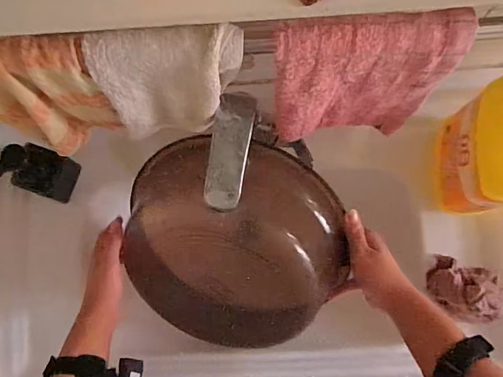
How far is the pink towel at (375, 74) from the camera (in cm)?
46.2
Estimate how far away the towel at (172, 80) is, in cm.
43.6
